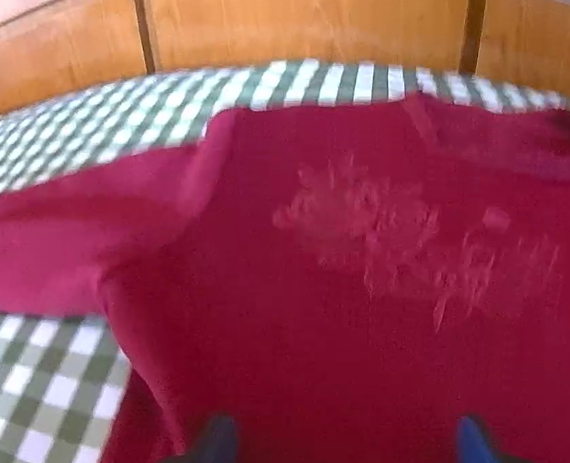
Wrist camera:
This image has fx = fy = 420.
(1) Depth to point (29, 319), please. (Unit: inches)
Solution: The depth is 7.7 inches.
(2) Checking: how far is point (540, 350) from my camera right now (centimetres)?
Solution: That's 14.1 centimetres.
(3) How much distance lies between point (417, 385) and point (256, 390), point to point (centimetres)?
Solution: Roughly 5.8 centimetres.
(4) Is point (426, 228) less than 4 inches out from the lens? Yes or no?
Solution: No.
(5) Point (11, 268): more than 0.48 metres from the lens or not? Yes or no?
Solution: No.
